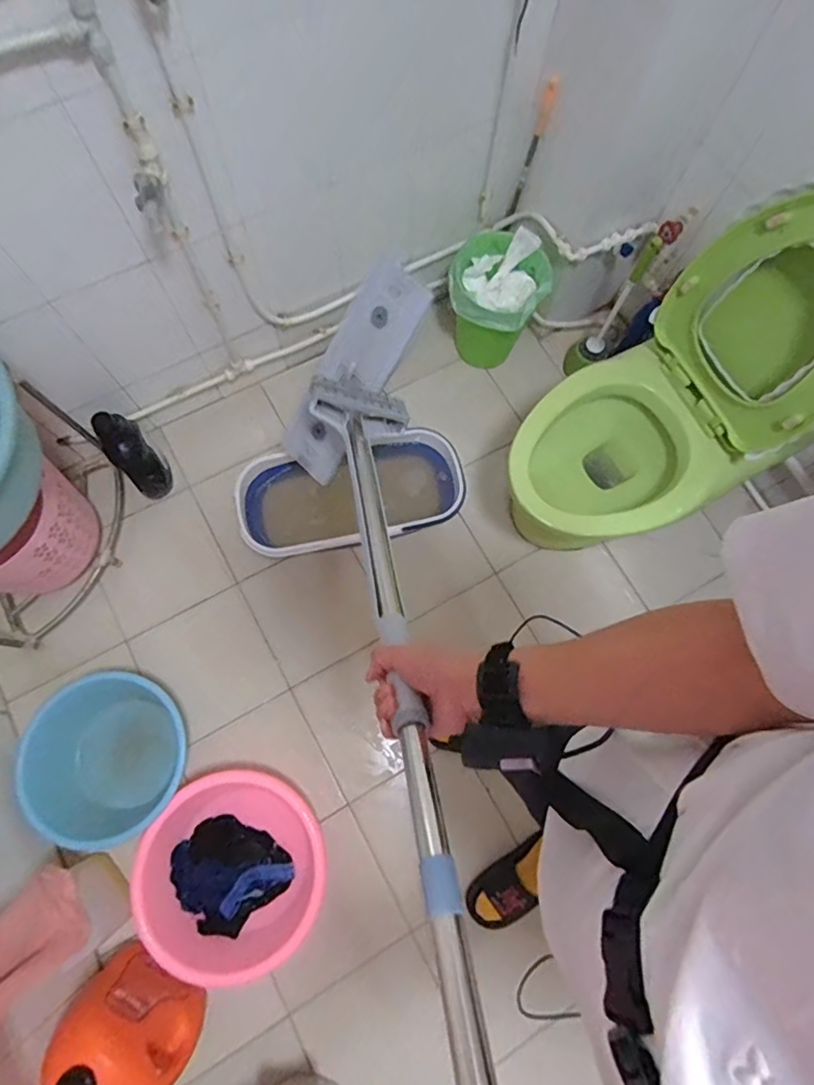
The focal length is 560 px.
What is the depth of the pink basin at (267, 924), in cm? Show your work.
Opposite edges: (230, 766), (230, 987)
Real size ≈ 46.3 cm
Size in pixels = 987 - 766 = 221 px
Distance = focal length · real size / size in pixels = 560 · 46.3 / 221 = 117.3 cm
